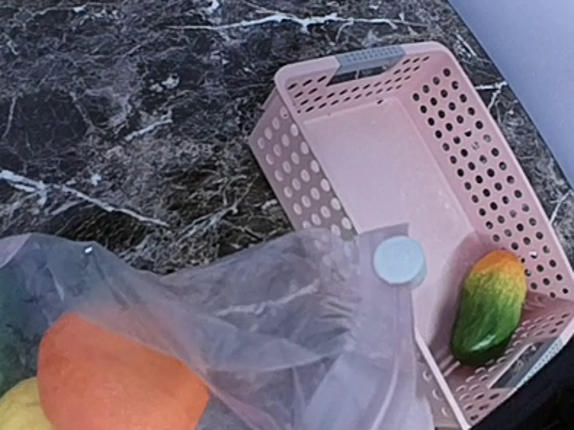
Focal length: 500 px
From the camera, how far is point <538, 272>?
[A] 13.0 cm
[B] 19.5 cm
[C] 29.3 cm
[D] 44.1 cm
[D] 44.1 cm
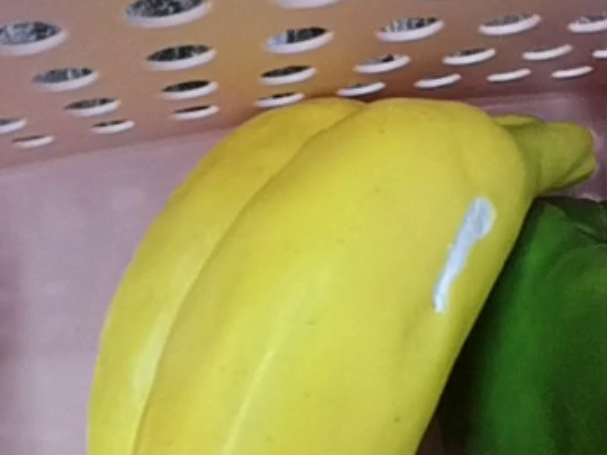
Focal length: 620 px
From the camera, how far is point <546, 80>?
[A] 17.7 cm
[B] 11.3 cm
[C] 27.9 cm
[B] 11.3 cm
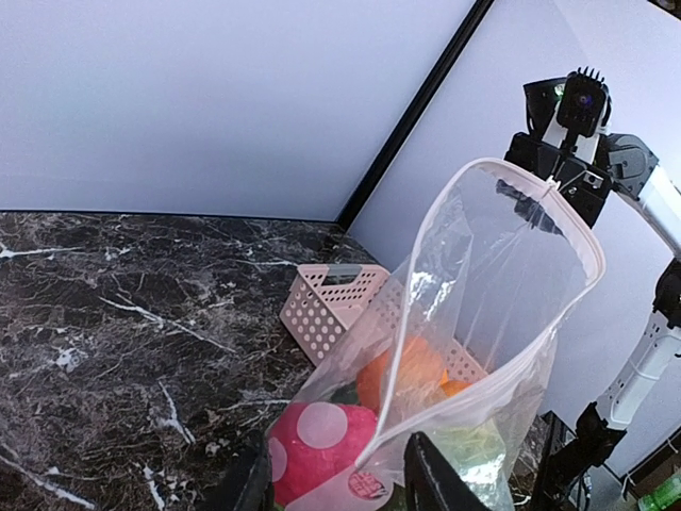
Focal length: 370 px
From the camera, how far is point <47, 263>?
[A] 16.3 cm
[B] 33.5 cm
[B] 33.5 cm
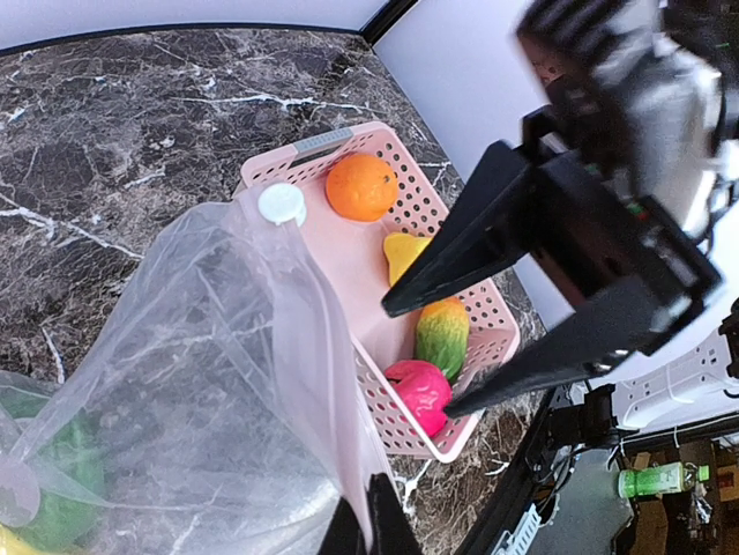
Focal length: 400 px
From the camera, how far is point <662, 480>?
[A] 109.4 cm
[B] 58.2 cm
[B] 58.2 cm
